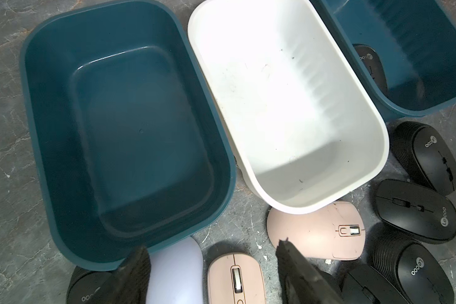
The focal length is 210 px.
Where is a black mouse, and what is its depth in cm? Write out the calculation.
Position in the image: (410, 206)
Edges: (405, 232), (428, 188)
Apparent size = sqrt((428 - 405)^2 + (232 - 188)^2) = 50 px
Physical size ≈ 5.8 cm
Distance from the camera = focal length * physical size / apparent size = 210 * 5.8 / 50 = 24.4 cm
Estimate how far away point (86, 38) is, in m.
0.248
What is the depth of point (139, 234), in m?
0.227
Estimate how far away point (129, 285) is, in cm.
7.8
